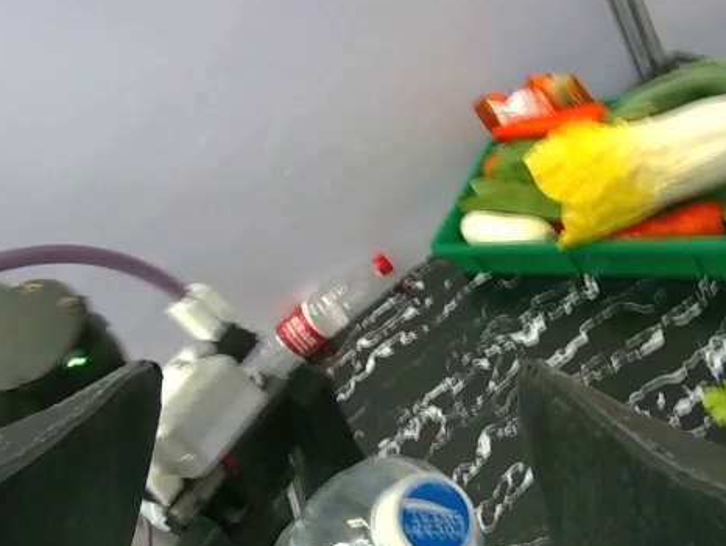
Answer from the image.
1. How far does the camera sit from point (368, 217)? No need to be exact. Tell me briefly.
The z-distance from the camera to point (368, 217) is 0.87 m.
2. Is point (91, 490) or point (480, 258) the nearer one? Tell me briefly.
Out of point (91, 490) and point (480, 258), closest to the camera is point (91, 490).
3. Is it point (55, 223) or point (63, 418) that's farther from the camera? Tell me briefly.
Checking point (55, 223) against point (63, 418), the farther from the camera turns out to be point (55, 223).
